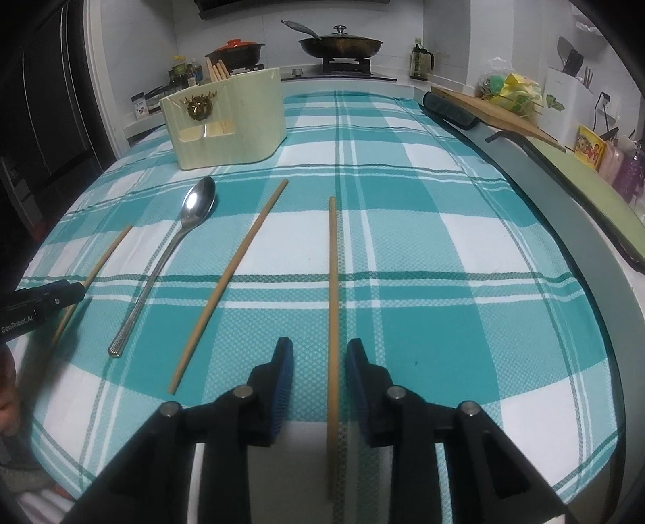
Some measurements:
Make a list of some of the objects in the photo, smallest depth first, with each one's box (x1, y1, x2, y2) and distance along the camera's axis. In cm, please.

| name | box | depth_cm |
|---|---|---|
| wooden chopstick | [327, 196, 339, 499] | 12.3 |
| silver metal spoon | [108, 177, 216, 358] | 22.1 |
| cream plastic utensil holder | [161, 68, 286, 170] | 25.8 |
| gas stove | [281, 59, 397, 82] | 67.3 |

